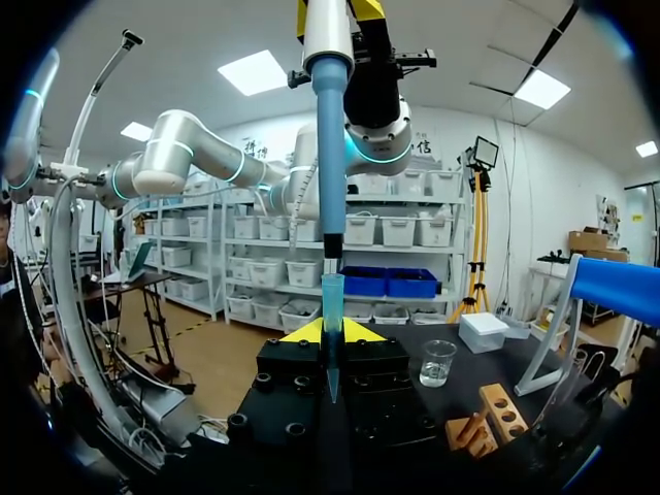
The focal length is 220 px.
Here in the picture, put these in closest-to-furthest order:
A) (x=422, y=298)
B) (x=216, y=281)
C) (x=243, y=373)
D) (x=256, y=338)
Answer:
1. (x=243, y=373)
2. (x=422, y=298)
3. (x=256, y=338)
4. (x=216, y=281)

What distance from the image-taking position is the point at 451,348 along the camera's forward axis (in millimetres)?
341

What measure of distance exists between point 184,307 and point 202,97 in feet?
8.954

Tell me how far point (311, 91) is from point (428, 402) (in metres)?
2.660

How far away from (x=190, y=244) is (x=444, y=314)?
3.518m

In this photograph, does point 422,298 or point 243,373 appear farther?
point 422,298

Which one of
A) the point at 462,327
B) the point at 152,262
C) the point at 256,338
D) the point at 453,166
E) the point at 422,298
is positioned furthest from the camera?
the point at 152,262

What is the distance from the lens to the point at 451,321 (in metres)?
1.510

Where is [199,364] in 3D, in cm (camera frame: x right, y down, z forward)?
(-106.4, 97.9, 126.5)

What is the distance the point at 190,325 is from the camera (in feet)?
6.197

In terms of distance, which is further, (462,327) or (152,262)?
(152,262)

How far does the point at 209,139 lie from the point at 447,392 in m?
0.742

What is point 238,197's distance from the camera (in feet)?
6.875

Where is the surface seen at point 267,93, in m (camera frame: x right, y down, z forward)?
(-0.770, -1.700, 2.007)

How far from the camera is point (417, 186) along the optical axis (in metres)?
1.716

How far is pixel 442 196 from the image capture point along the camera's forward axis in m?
1.656

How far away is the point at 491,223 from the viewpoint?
199.0 centimetres

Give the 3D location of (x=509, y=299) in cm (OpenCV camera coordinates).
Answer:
(214.6, 72.1, 194.1)

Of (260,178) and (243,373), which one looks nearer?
(260,178)

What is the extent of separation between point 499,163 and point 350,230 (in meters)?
2.059

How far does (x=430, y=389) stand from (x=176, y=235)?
3.050m

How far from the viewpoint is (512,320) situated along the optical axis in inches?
19.18

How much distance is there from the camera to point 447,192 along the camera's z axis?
1643mm
